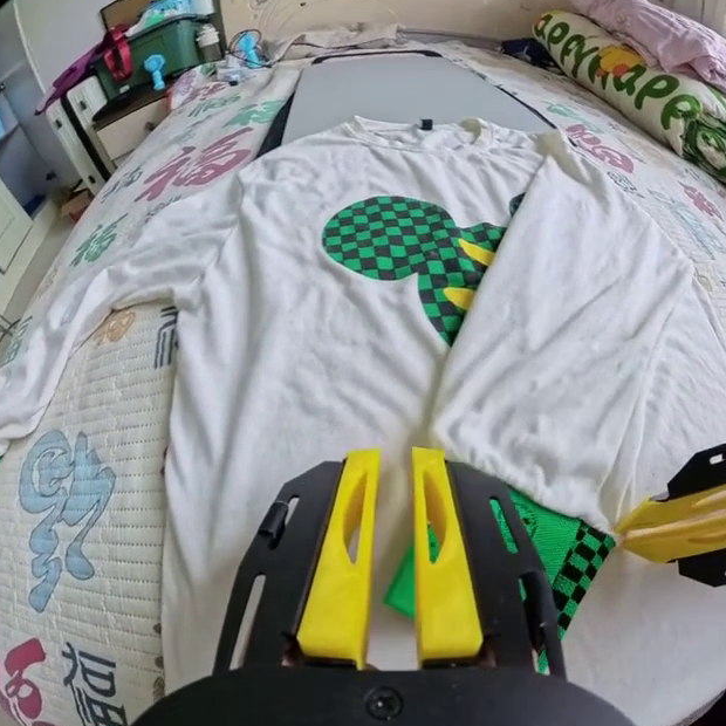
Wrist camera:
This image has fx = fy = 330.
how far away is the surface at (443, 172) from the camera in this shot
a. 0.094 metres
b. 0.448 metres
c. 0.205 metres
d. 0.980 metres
b.
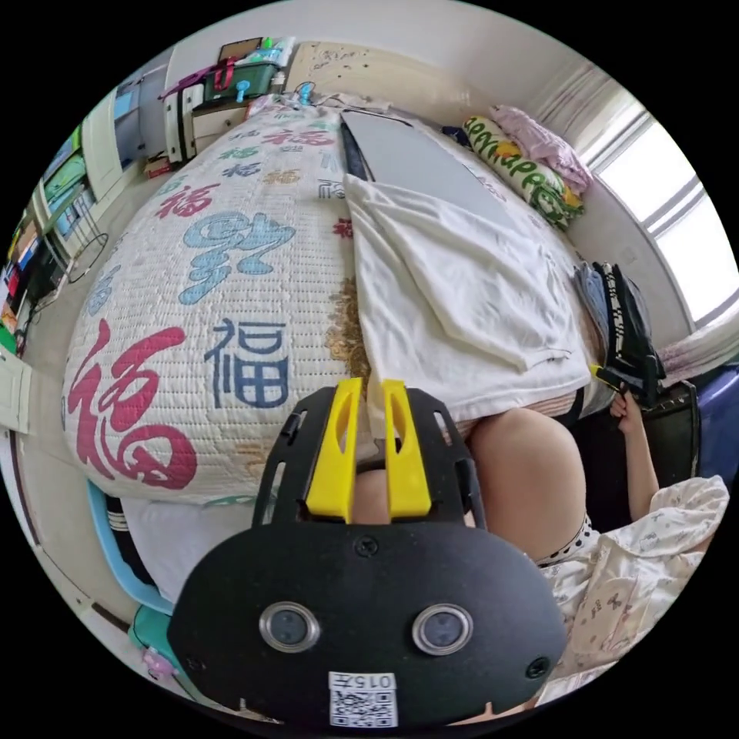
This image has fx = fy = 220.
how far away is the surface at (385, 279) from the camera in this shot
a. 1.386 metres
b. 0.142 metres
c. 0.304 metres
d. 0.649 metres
c.
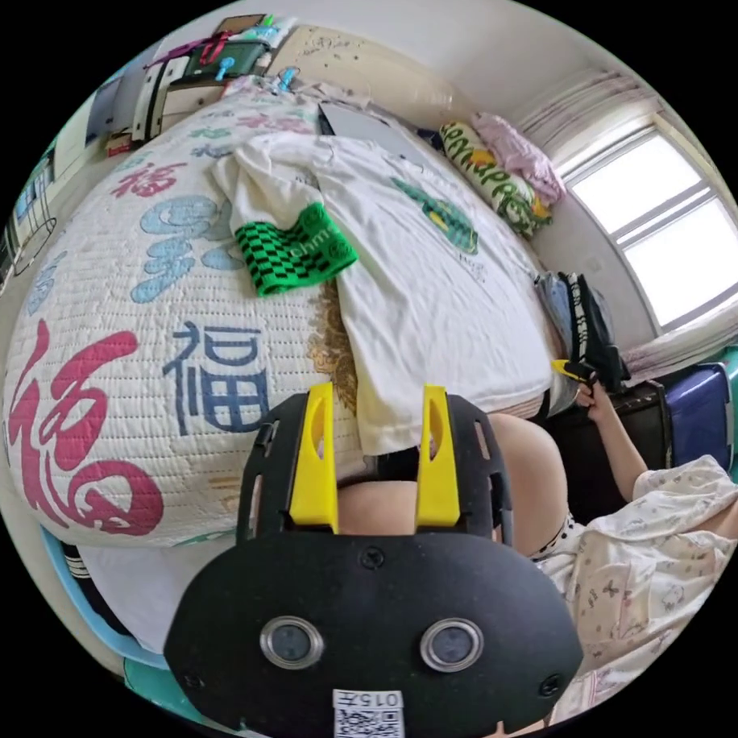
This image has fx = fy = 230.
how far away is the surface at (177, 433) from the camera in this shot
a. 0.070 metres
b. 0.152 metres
b.
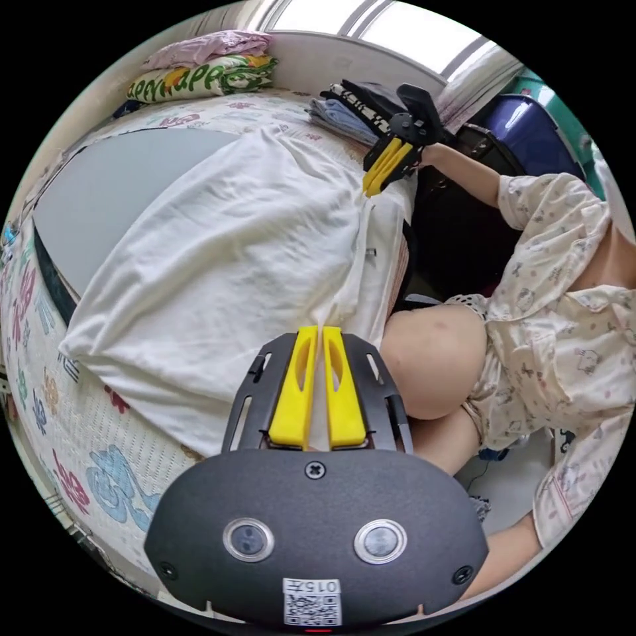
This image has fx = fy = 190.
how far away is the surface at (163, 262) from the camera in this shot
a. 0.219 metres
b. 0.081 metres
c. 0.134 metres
a.
